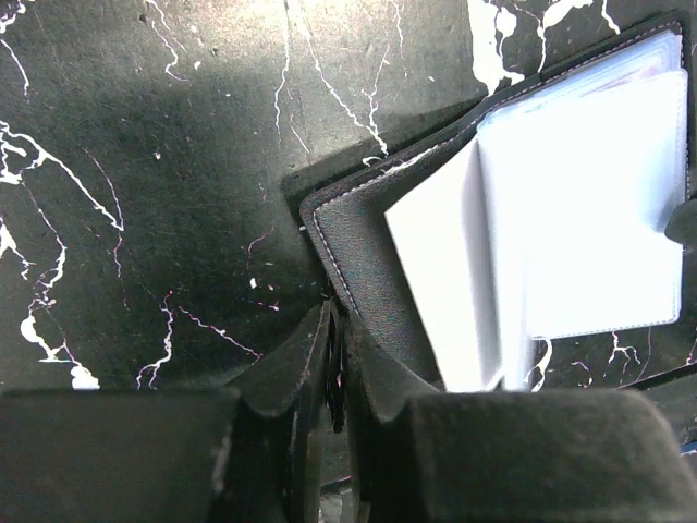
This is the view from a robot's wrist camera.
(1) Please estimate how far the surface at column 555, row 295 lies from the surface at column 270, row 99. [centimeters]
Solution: Roughly 14.2 cm in a straight line.
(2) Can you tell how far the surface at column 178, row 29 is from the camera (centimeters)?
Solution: It's about 11.9 cm away.
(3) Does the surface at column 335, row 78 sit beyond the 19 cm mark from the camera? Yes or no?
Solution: no
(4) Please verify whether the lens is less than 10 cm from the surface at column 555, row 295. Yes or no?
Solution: no
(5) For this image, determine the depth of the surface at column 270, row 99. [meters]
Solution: 0.132 m.
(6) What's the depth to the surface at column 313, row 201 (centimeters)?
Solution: It's 14.6 cm away.
